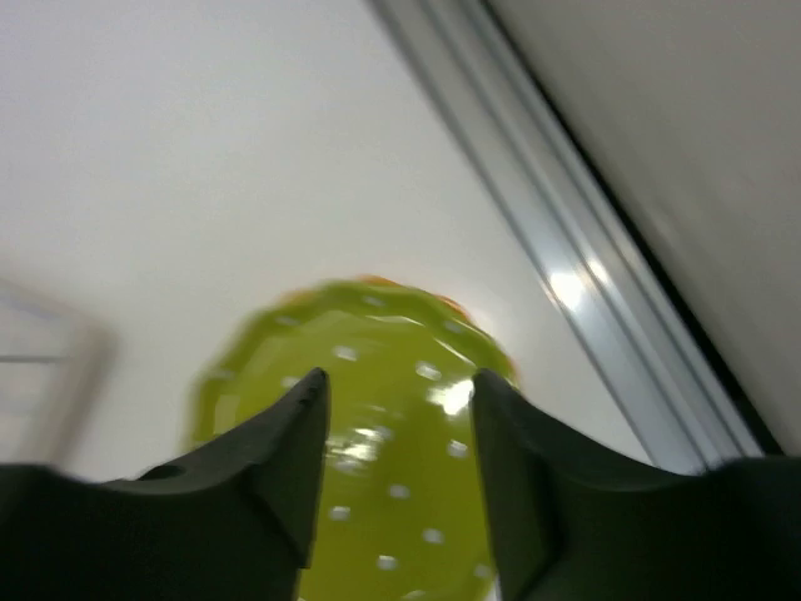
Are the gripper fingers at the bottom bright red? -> No, they are black.
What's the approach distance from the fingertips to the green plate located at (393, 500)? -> 1.8 centimetres
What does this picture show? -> A green plate with pale dots and a wavy rim lies on a white surface near a silver metal strip, with two dark gripper fingers in front of it.
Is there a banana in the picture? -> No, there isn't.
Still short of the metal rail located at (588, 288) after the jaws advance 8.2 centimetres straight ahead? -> yep
